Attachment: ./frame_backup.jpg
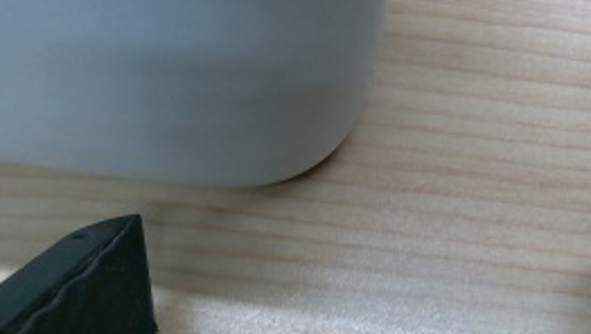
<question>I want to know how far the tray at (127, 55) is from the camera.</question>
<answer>I'd say 3.0 inches.</answer>
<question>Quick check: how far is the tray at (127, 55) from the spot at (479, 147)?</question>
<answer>It comes to 3.0 inches.</answer>
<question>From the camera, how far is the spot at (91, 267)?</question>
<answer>That's 2.7 inches.</answer>
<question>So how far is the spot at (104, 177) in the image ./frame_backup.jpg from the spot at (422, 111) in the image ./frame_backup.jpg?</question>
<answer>Best guess: 3.0 inches.</answer>
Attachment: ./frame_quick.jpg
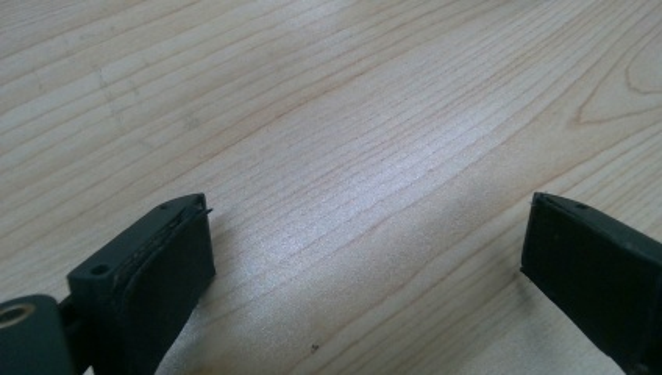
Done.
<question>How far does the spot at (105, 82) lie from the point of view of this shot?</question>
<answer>That's 4.7 inches.</answer>
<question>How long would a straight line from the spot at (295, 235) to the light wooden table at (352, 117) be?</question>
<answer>My estimate is 1.8 inches.</answer>
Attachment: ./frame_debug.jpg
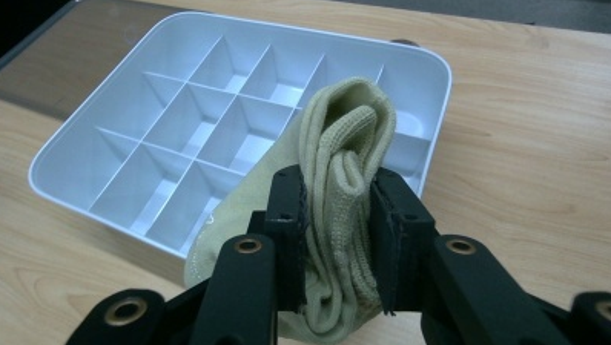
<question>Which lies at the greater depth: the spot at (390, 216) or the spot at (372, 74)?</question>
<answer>I think the spot at (372, 74).</answer>
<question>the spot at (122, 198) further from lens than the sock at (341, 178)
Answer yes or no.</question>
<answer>yes</answer>
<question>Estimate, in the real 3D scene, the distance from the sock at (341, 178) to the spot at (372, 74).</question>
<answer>I get 10.7 inches.</answer>
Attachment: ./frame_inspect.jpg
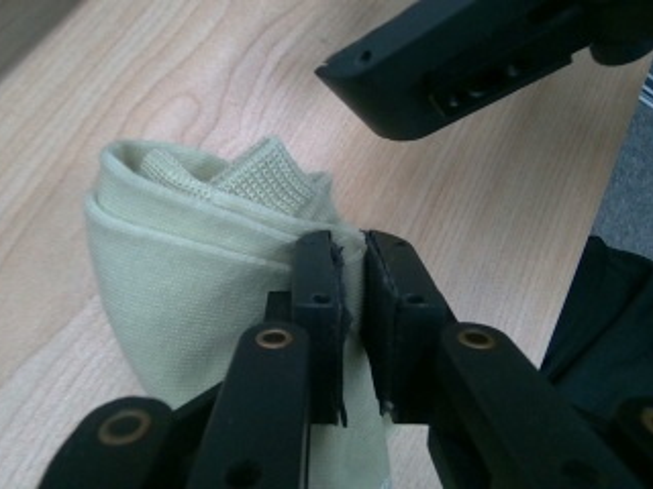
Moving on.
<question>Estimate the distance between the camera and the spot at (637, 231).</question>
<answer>About 36.5 inches from the camera.</answer>
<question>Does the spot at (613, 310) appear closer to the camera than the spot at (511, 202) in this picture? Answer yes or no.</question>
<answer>no</answer>
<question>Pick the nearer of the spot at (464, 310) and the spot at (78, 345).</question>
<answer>That would be the spot at (78, 345).</answer>
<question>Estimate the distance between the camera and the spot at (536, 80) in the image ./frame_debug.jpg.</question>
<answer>Around 14.1 inches.</answer>
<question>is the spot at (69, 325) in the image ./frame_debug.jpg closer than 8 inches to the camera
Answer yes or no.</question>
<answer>no</answer>
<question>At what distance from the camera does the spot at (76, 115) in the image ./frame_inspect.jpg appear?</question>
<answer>It's roughly 4.7 inches from the lens.</answer>
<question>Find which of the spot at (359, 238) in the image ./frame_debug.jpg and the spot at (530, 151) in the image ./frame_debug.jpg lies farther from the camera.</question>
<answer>The farther one is the spot at (530, 151) in the image ./frame_debug.jpg.</answer>
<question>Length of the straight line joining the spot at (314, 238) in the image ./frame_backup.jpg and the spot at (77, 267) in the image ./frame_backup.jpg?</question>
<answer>Roughly 1.9 inches in a straight line.</answer>
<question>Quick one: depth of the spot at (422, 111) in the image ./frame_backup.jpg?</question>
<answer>It's 4.6 inches away.</answer>
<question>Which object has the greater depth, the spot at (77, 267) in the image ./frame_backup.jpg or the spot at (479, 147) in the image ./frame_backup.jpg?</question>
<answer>The spot at (479, 147) in the image ./frame_backup.jpg is further away.</answer>
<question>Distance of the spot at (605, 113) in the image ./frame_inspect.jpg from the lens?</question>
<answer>I'd say 6.7 inches.</answer>
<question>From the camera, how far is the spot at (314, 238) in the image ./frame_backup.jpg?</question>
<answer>Depth: 4.1 inches.</answer>
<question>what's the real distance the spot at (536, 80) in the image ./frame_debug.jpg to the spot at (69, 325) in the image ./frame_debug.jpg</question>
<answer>Straight line: 20.2 inches.</answer>
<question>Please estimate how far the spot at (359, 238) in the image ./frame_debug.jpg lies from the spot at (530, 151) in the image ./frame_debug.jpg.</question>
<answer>My estimate is 11.8 inches.</answer>
